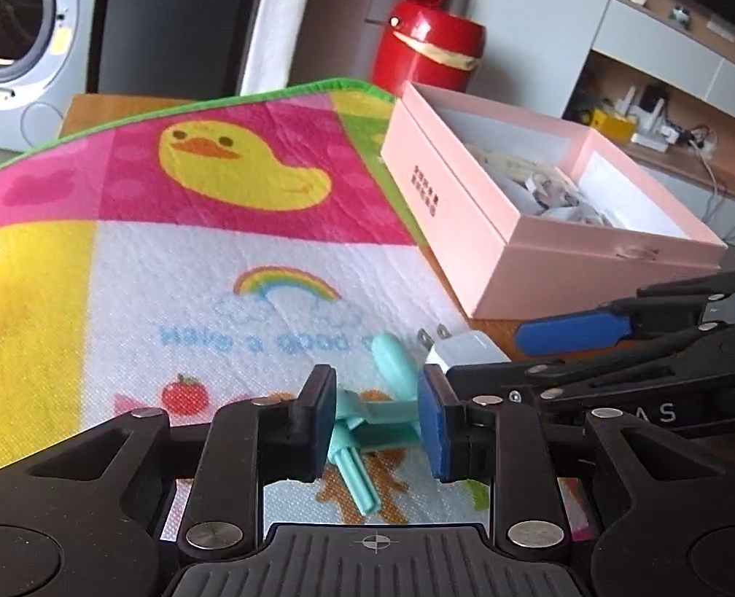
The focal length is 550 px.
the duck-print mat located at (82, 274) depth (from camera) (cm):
24
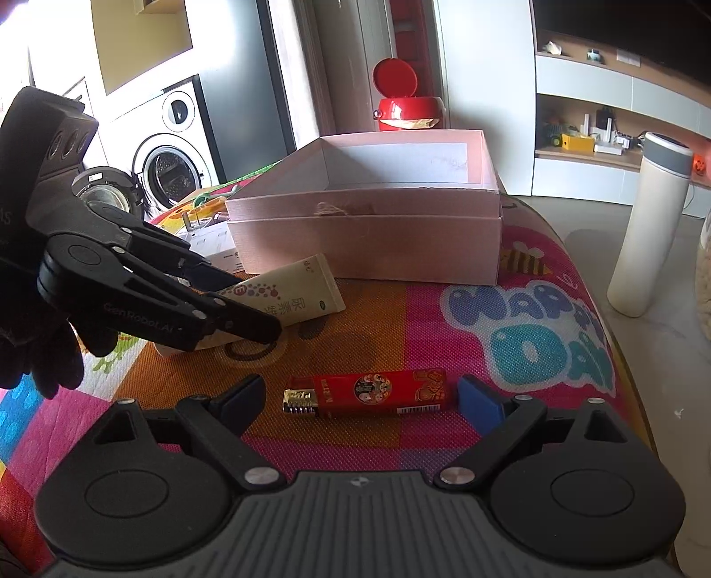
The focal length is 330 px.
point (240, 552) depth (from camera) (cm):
4
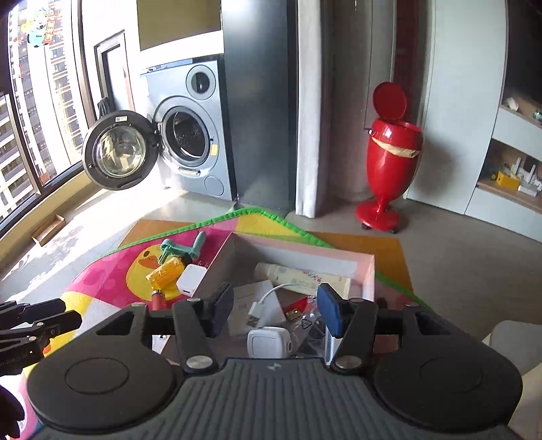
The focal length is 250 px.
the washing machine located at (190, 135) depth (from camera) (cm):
139
